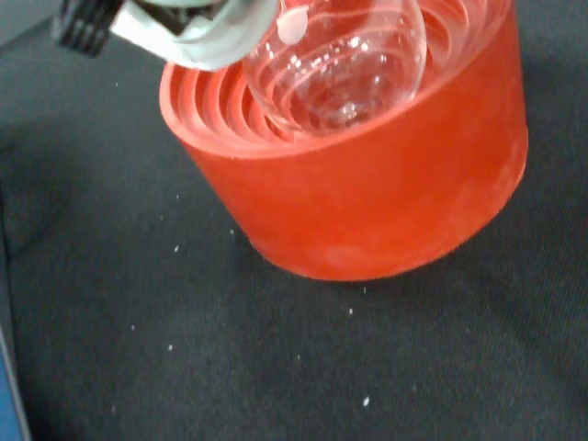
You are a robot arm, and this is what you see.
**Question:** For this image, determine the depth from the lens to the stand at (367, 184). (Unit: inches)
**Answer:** 4.9

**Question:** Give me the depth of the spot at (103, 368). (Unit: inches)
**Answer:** 6.5

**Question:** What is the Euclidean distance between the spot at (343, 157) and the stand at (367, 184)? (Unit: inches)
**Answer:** 0.4

